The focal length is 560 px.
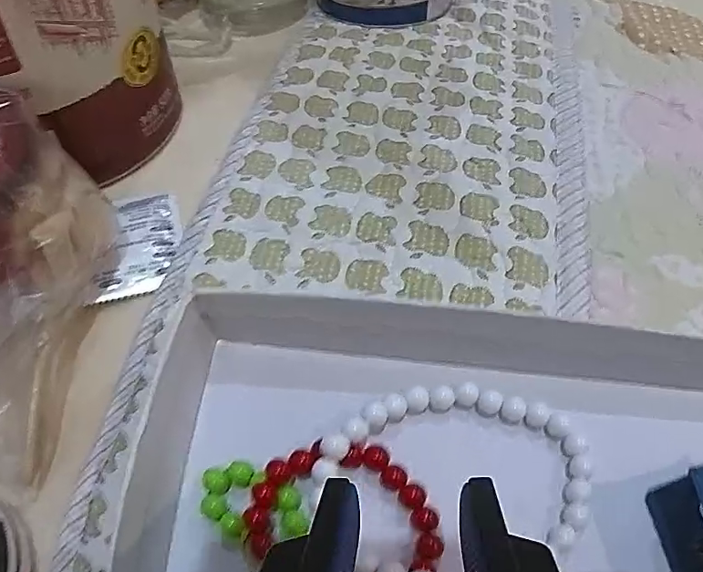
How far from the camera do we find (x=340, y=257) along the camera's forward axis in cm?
24.5

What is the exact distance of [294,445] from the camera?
0.644 ft

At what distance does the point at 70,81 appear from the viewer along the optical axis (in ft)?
0.745

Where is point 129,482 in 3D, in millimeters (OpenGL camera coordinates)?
(-71, -59, -159)

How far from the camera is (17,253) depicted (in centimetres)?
19.4

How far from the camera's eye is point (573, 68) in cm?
32.7

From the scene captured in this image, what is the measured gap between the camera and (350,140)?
288 millimetres

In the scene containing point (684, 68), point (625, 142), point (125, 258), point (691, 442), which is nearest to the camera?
point (691, 442)

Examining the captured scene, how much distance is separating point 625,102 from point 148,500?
334 millimetres

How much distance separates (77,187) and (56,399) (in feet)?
0.289

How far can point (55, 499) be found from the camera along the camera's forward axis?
0.628 ft

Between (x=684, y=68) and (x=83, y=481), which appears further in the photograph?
(x=684, y=68)

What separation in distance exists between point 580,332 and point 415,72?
202 mm

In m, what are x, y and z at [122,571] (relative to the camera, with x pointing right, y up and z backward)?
(-0.074, -0.085, -0.148)

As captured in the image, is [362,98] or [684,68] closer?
[362,98]

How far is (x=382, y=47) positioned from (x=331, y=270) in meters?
0.176

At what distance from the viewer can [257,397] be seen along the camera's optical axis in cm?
20.7

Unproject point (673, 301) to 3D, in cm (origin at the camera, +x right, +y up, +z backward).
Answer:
(14.7, -0.4, -22.8)

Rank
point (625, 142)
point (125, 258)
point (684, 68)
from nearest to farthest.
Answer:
point (125, 258), point (625, 142), point (684, 68)

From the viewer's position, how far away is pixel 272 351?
21.8 cm

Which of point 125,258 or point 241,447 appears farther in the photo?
point 125,258

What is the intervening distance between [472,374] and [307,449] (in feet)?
0.228

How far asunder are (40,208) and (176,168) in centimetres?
9.9
